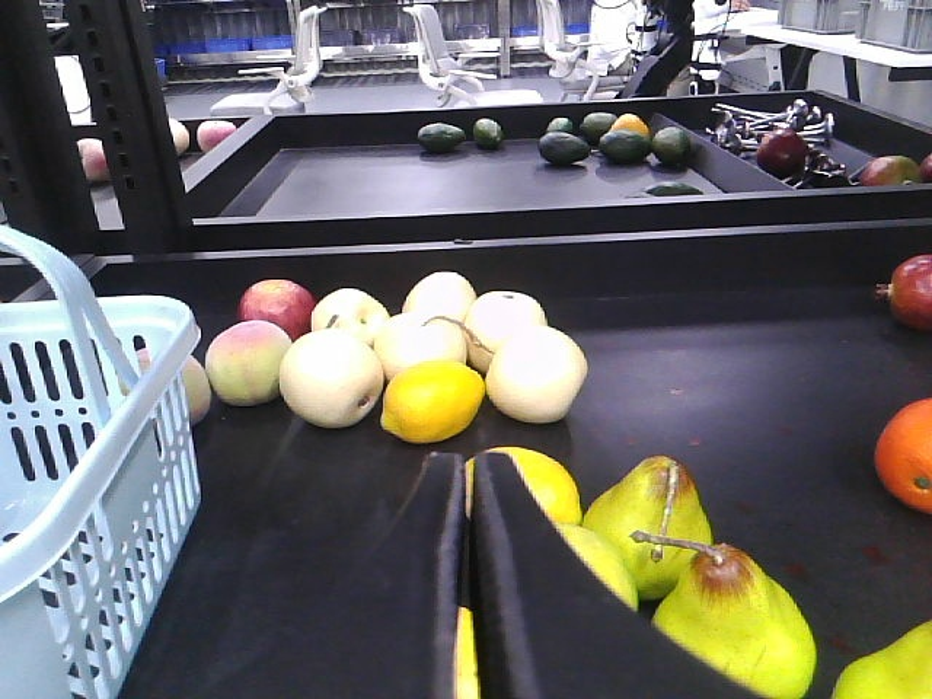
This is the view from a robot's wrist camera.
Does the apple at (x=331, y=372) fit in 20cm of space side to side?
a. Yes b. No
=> a
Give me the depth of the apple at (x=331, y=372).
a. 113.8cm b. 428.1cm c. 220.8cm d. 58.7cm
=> d
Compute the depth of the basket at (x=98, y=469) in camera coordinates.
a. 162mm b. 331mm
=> b
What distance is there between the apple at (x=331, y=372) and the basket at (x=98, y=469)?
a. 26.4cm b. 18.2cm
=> a
